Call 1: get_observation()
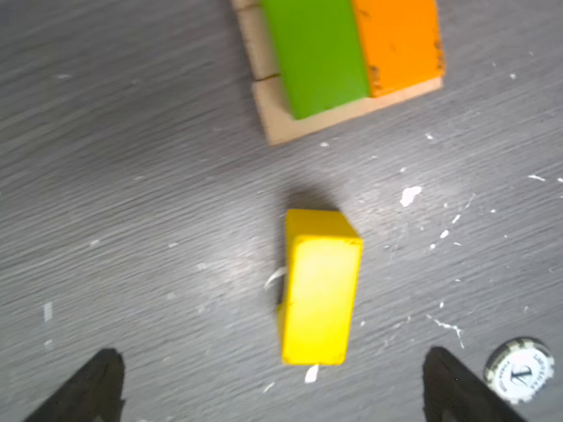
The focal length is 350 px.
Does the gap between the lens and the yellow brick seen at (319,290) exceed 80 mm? Yep
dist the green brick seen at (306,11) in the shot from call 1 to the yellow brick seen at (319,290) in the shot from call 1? Around 101 mm
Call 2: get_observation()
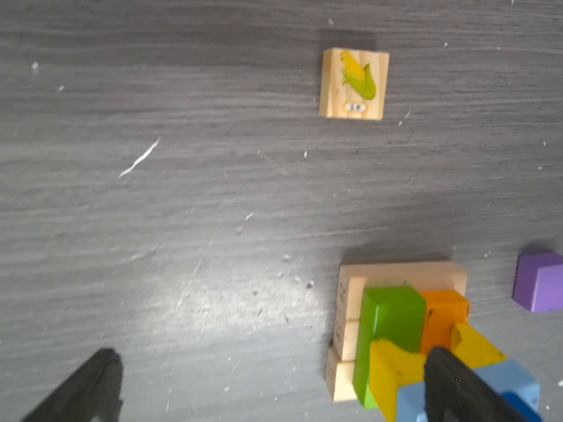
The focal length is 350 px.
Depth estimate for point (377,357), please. Around 184 mm
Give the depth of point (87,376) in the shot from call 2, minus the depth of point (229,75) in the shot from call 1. -61 mm
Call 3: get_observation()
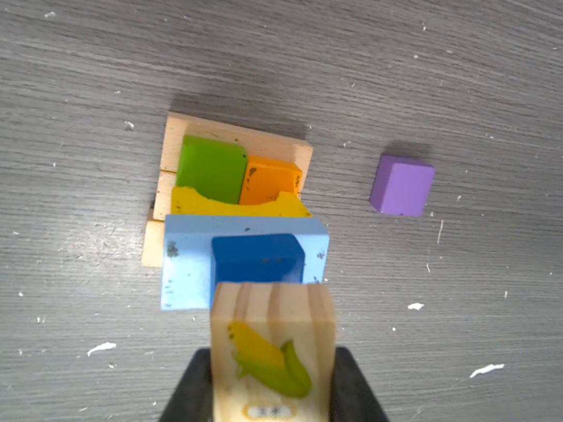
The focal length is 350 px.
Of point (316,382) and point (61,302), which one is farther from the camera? Point (61,302)
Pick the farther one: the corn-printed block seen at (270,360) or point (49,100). Point (49,100)
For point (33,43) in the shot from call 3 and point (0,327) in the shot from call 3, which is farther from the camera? Point (0,327) in the shot from call 3
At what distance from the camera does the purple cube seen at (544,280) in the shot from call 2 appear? Around 229 mm
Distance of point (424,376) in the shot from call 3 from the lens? Around 300 mm
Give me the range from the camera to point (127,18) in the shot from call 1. Around 131 mm
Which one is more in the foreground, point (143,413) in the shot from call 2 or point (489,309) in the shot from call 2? Point (143,413) in the shot from call 2
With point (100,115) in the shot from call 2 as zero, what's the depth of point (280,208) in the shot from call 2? Around 35 mm
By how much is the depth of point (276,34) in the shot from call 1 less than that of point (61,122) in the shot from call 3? 42 mm
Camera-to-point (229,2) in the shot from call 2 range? Around 152 mm
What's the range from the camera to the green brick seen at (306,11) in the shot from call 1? Around 112 mm
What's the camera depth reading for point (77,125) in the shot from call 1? Around 142 mm
